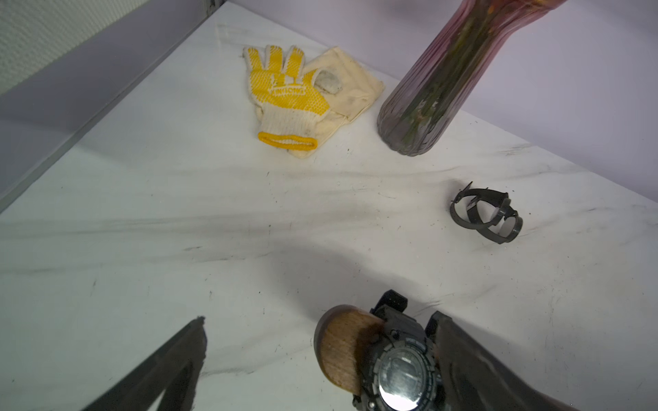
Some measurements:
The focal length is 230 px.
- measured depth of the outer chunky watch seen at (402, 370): 14.8 centimeters
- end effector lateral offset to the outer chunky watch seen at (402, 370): Right 5.0 centimeters
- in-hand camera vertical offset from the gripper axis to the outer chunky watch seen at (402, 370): Down 6.9 centimeters
